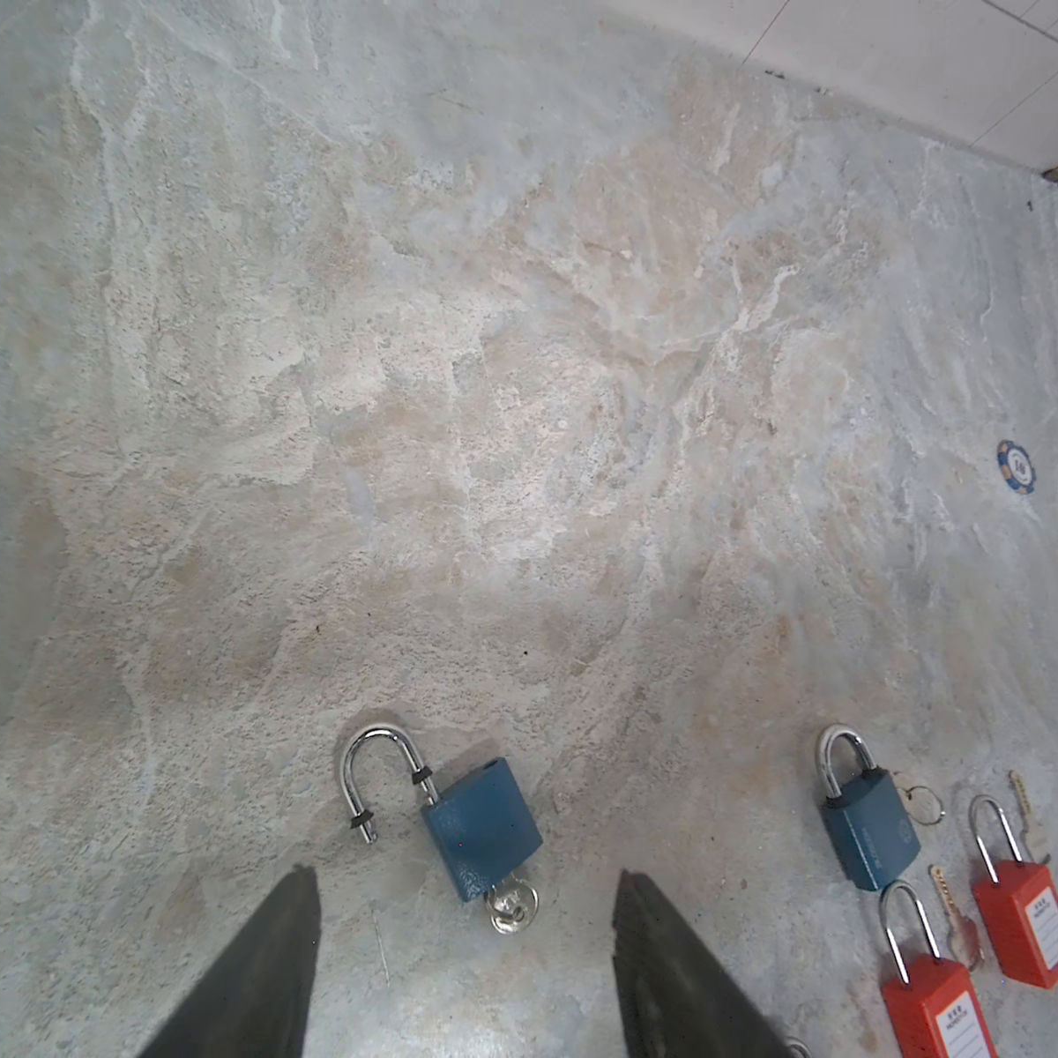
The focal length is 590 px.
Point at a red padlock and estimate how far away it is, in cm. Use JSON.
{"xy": [1038, 953], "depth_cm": 30.9}
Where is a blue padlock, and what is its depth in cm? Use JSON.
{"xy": [868, 821], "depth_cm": 29.1}
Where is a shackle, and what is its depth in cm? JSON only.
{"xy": [398, 736], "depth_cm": 22.3}
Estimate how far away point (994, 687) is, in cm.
38.0
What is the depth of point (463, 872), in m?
0.22
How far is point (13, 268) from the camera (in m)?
0.22
